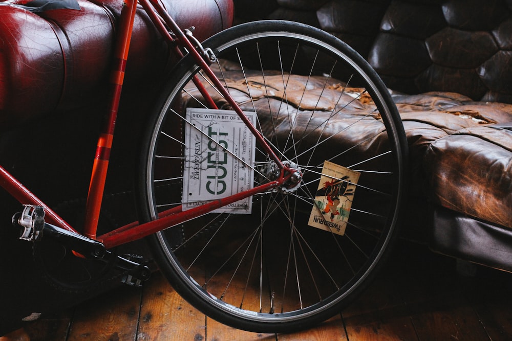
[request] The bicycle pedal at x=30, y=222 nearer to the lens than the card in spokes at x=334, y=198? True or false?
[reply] true
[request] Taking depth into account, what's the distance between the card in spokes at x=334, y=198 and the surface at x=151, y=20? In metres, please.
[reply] About 0.56 m apart.
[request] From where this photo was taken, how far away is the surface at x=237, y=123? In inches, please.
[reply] Looks like 59 in.
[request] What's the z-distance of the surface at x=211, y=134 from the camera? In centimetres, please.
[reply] Maybe 149 cm.
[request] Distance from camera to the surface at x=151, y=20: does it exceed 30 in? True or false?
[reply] true
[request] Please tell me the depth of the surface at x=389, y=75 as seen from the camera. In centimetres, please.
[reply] It's 208 cm away.
